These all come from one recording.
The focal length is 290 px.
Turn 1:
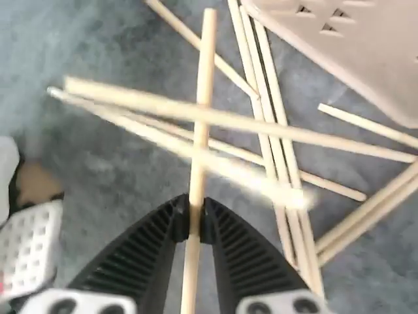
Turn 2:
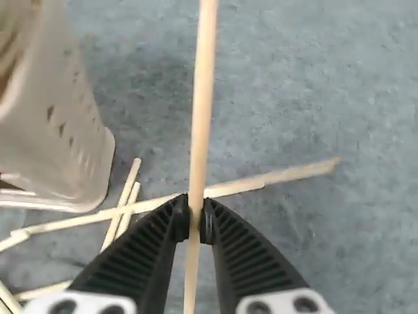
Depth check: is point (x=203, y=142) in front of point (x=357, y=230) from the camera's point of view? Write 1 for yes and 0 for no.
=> 1
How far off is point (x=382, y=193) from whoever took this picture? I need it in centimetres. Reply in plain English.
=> Seen from the camera, point (x=382, y=193) lies at a depth of 26.7 centimeters.
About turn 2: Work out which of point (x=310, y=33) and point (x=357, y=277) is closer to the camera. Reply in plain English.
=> Out of point (x=310, y=33) and point (x=357, y=277), closest to the camera is point (x=357, y=277).
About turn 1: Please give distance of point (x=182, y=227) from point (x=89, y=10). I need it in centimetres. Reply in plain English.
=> The 3D distance between point (x=182, y=227) and point (x=89, y=10) comes to 17.1 centimeters.
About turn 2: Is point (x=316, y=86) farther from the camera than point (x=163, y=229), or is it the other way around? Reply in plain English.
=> Of the two, point (x=316, y=86) and point (x=163, y=229), the farther is point (x=316, y=86).
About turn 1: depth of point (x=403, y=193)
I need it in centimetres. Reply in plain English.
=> The distance from the camera to point (x=403, y=193) is 17.5 centimeters.
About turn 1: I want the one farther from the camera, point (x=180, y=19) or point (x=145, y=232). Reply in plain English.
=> Of point (x=180, y=19) and point (x=145, y=232), the more distant from the viewpoint is point (x=180, y=19).
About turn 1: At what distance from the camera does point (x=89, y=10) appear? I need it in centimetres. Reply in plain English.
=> In camera coordinates, point (x=89, y=10) has a depth of 20.2 centimeters.
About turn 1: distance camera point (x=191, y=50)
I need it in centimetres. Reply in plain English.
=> Point (x=191, y=50) is at a depth of 19.5 centimeters.
